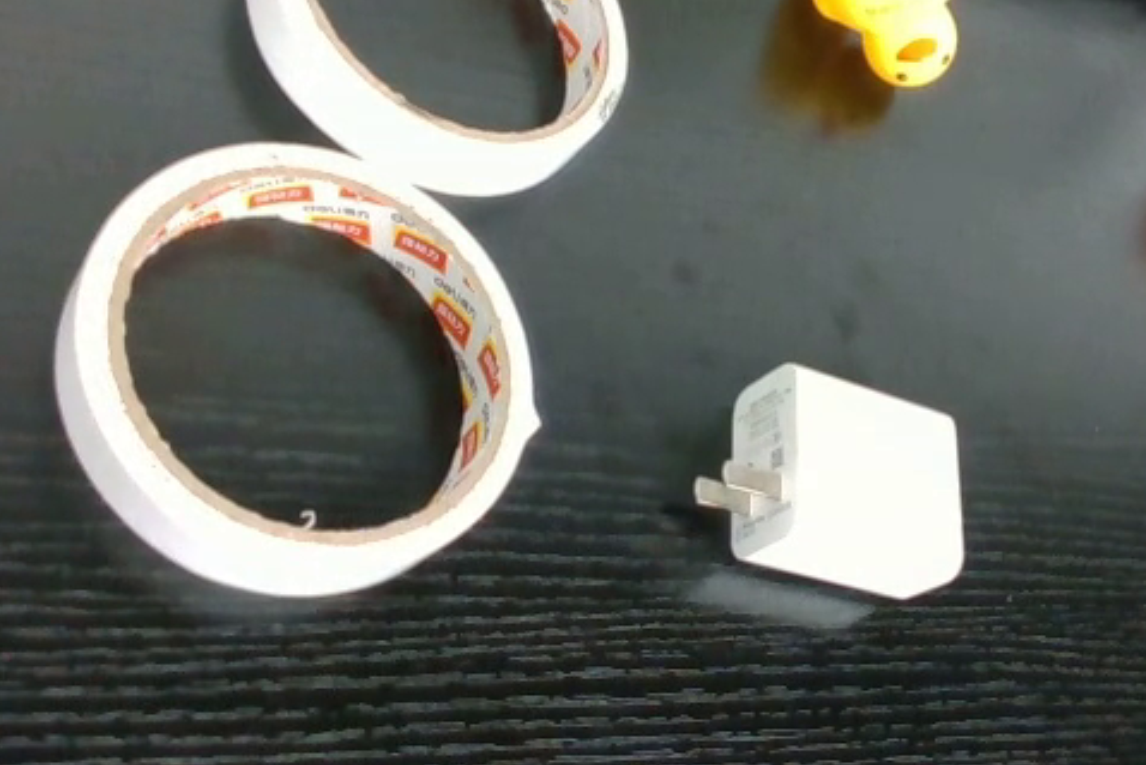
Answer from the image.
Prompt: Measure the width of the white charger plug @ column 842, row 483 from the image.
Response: about 62 mm

